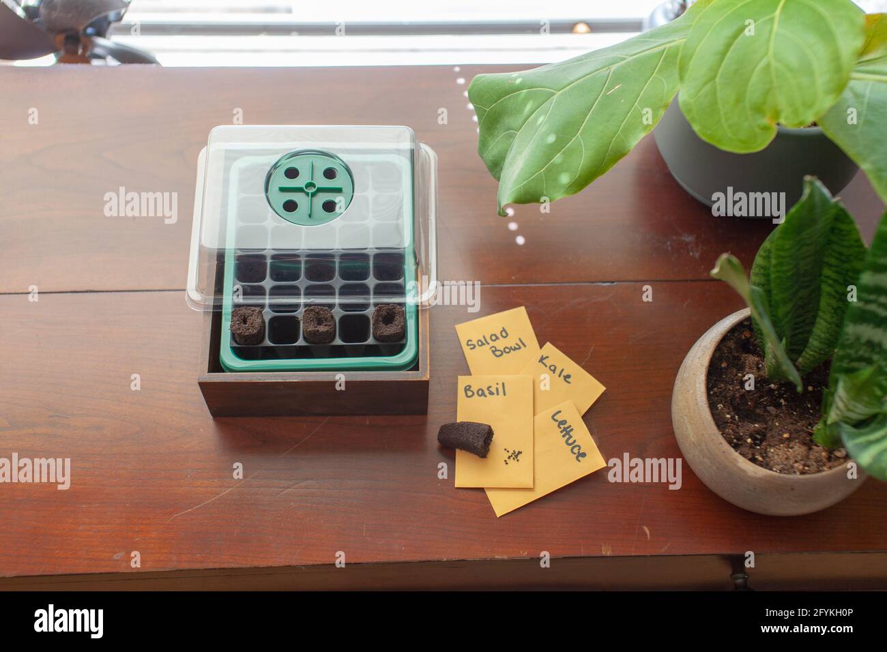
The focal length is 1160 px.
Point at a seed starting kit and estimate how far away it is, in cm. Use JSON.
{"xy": [312, 262], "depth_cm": 83.5}
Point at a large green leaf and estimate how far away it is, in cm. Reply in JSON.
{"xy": [809, 277], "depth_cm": 71.4}
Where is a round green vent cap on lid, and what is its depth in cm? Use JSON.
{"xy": [310, 187], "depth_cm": 85.4}
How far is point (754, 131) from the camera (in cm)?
65.7
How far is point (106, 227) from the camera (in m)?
0.90
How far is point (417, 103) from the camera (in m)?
0.95
